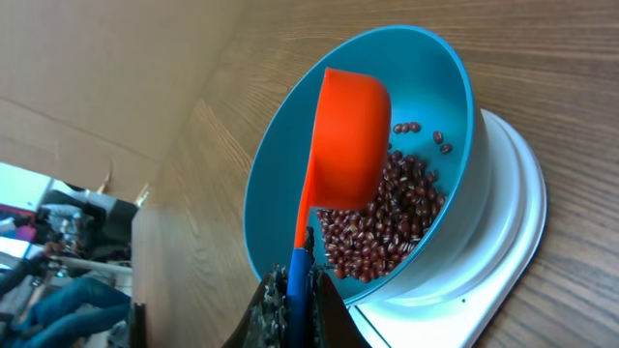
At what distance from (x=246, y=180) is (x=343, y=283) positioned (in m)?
0.307

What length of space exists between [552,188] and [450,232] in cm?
10.3

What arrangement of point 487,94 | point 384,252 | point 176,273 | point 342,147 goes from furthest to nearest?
point 176,273, point 487,94, point 384,252, point 342,147

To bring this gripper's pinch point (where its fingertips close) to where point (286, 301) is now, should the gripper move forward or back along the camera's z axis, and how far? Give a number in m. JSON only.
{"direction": "back", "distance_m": 0.021}

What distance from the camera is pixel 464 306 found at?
0.562 ft

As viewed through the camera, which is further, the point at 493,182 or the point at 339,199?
the point at 493,182

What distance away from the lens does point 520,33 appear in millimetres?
234

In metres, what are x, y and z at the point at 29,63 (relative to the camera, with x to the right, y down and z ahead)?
(-0.621, -0.245, 0.698)

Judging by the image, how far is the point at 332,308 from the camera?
0.069 metres

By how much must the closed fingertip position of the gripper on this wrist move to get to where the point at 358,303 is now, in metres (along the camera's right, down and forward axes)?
(0.022, 0.022, 0.041)

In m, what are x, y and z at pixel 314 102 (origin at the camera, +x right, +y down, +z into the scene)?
(0.006, -0.054, 0.243)

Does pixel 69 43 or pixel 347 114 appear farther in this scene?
pixel 69 43

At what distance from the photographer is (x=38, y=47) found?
691 mm

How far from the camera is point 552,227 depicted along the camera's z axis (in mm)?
175

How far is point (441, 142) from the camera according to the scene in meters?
0.199

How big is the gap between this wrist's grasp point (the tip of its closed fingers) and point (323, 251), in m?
0.136

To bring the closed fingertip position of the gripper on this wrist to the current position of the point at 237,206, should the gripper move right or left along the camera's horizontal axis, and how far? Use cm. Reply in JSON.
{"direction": "left", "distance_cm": 10.2}

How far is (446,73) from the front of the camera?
17.0 centimetres

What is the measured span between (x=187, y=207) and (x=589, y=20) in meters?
0.616

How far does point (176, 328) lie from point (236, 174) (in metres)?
0.246

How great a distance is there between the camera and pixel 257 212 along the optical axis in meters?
0.231

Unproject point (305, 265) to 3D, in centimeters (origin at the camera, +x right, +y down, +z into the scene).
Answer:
(0.0, 2.5, 8.4)

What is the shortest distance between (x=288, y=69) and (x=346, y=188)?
1.423ft

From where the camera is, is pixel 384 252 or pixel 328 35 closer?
pixel 384 252

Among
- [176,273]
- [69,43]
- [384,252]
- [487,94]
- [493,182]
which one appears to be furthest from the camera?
[69,43]

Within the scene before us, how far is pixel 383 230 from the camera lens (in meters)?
0.196

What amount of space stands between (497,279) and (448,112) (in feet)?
0.328
